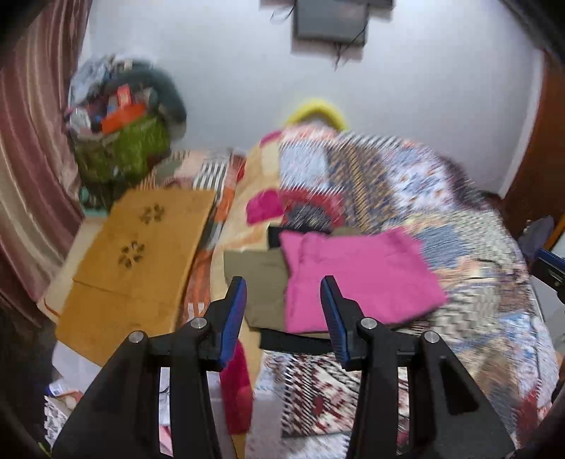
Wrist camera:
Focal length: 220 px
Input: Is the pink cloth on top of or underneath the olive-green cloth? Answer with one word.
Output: Top
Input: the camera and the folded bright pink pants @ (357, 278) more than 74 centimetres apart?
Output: nope
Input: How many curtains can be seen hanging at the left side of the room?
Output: There is one curtain hanging on the left.
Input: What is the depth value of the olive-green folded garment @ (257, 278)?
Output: 33 centimetres
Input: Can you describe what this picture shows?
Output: Black gripper fingers reach over a patterned patchwork cloth with folded fabric on it, with a brown board and a heaped pile of things off to the left and a pale wall behind.
